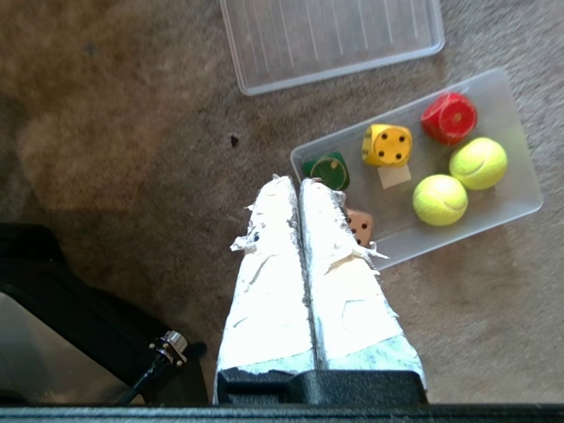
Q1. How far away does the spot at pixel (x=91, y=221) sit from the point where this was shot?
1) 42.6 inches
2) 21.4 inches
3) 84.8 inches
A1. 2

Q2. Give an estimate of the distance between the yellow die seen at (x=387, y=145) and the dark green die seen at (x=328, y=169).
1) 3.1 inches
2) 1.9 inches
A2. 1

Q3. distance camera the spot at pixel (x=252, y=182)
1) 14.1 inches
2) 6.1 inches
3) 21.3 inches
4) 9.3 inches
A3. 3

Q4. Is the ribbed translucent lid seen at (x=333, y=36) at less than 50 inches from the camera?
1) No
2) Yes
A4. 2

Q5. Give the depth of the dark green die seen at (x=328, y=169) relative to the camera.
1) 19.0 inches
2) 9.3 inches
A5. 1

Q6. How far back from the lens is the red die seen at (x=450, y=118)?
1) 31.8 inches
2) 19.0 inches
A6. 2

